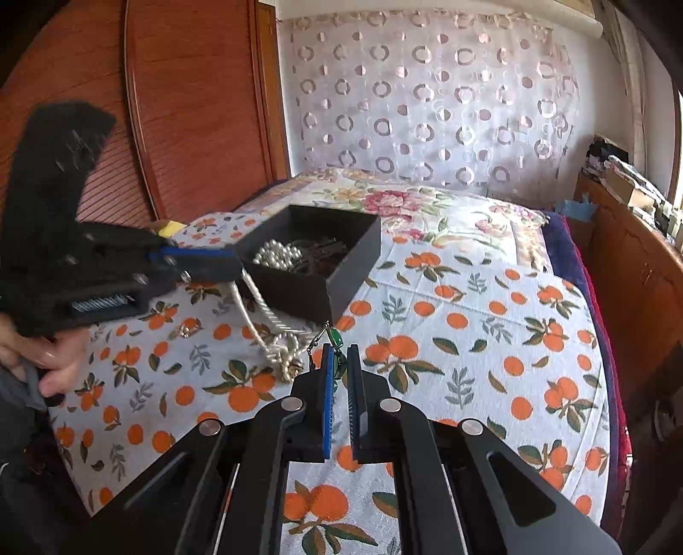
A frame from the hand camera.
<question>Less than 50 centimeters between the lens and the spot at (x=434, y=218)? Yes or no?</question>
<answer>no</answer>
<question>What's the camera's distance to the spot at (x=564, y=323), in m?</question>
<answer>roughly 0.208 meters</answer>
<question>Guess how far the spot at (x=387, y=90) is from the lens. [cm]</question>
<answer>roughly 153.3 centimeters</answer>
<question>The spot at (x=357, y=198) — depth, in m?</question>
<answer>roughly 1.167 meters</answer>
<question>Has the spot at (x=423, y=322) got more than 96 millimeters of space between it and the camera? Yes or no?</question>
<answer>yes</answer>
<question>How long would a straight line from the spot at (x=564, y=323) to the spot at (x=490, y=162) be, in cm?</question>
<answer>roughly 188.0 centimeters</answer>
